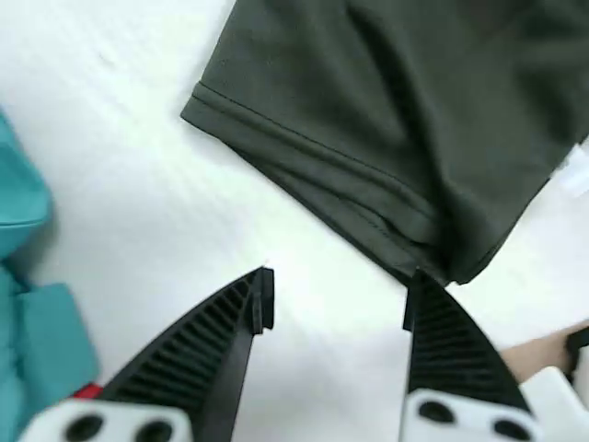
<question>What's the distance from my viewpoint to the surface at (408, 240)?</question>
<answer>Close to 21 cm.</answer>
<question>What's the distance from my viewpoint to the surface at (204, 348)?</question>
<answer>Close to 9 cm.</answer>
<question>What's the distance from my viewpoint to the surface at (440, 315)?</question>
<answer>Close to 10 cm.</answer>
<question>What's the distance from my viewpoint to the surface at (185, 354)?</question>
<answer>Close to 9 cm.</answer>
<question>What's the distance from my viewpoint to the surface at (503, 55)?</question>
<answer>Close to 18 cm.</answer>
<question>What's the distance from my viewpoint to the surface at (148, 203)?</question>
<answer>Close to 22 cm.</answer>
